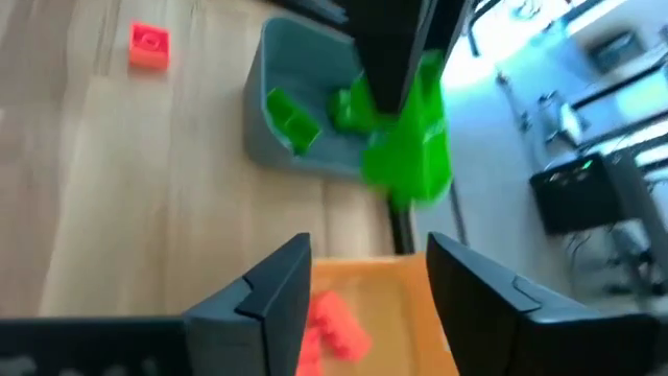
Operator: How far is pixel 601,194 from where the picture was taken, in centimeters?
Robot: Roughly 224.9 cm
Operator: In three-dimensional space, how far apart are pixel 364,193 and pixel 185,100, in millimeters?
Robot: Roughly 223 mm
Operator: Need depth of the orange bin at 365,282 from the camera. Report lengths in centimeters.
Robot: Roughly 36.4 cm
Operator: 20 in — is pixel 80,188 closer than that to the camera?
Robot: Yes
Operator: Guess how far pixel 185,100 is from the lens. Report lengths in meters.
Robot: Roughly 0.325 m
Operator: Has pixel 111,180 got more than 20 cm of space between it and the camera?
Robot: Yes
